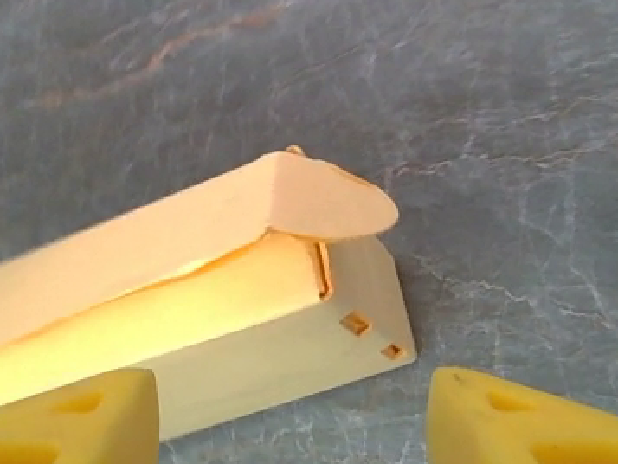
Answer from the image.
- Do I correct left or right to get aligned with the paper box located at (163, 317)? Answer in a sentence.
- To grasp the paper box located at (163, 317), the jaws have to slide left.
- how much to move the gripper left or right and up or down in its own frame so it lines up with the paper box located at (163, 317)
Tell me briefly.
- Move 3.1 centimetres to the left and 3.6 centimetres down.
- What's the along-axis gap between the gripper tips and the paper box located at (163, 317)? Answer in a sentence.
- In the gripper's forward direction, the gap from the tips to the paper box located at (163, 317) measures 6.0 centimetres.
